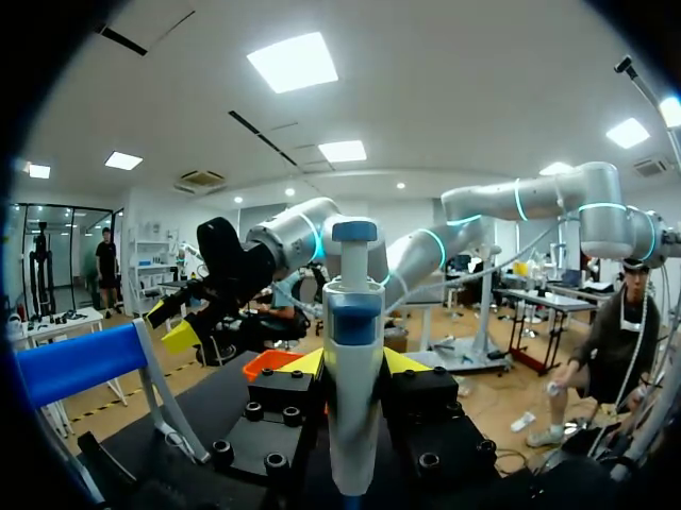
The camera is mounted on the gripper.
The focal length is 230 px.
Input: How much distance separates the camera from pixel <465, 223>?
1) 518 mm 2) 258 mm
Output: 1)
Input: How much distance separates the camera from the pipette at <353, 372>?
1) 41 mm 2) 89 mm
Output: 2)
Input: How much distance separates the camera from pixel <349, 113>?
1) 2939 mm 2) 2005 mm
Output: 2)
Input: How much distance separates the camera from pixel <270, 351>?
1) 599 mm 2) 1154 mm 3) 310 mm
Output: 1)
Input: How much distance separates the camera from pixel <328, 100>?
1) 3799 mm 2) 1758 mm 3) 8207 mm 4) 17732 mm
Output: 2)
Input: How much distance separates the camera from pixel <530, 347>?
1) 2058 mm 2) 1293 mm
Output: 1)
